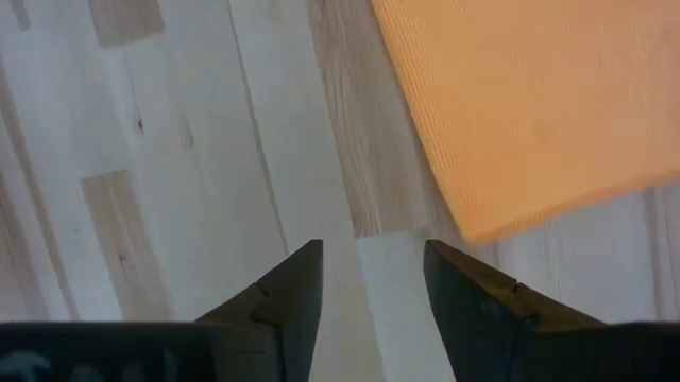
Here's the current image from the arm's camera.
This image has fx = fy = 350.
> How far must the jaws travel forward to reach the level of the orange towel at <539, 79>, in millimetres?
About 93 mm along the axis.
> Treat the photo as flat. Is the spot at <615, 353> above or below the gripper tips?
In the photo, the spot at <615, 353> is below the gripper tips.
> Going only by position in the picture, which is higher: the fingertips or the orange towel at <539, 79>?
The orange towel at <539, 79> is higher in the picture.
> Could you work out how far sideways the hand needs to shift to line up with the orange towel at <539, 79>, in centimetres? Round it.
I'd say 9 cm to the right.
